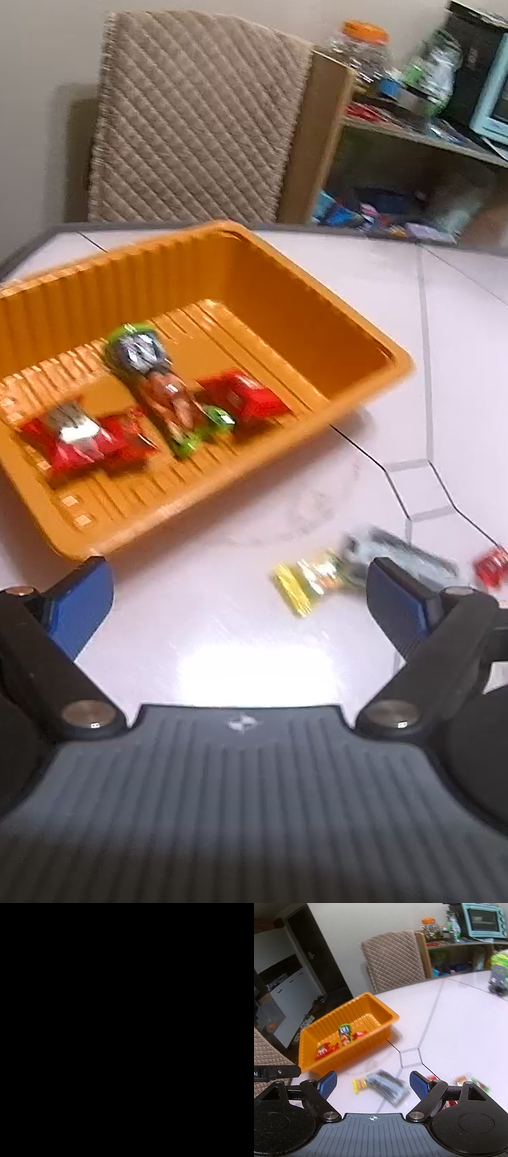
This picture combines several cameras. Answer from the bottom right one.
measured depth of the yellow pack at (359, 1084) = 1.0 ft
pixel (300, 1004) depth estimate = 7.8 ft
the blurry dark pack at (388, 1086) depth from viewpoint = 0.8 ft
depth reading for pixel (273, 1030) = 5.7 ft
relative depth pixel (303, 995) wrt pixel (361, 984) = 3.4 ft
pixel (355, 992) observed depth = 5.0 ft
distance from camera to pixel (416, 976) = 3.7 ft
the blurry dark pack at (388, 1086) ↔ pixel (463, 981) distance = 1.7 ft
